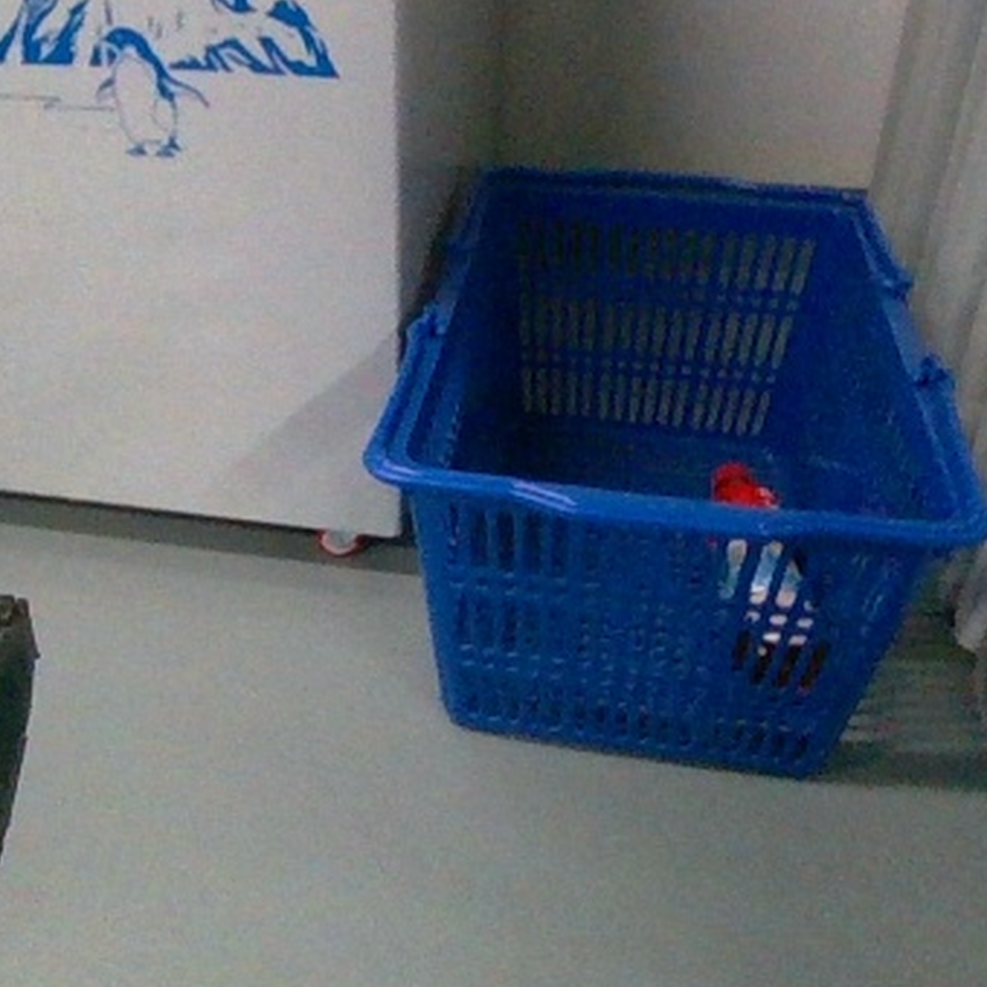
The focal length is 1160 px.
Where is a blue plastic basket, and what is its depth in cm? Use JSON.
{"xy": [677, 471], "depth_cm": 103.2}
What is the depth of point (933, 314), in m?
0.89
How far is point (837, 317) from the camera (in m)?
0.87
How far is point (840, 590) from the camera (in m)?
0.65
